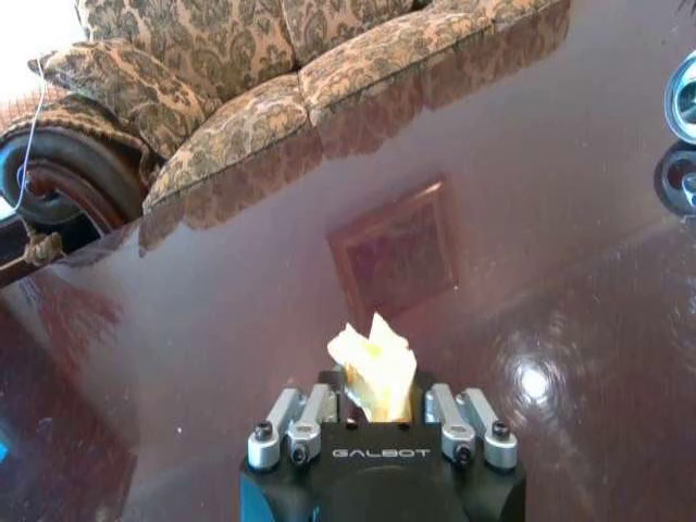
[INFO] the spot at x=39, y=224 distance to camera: 998 mm.
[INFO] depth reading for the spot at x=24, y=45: 1573 mm.
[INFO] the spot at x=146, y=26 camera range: 1340 mm.
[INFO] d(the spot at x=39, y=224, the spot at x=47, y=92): 277 mm.
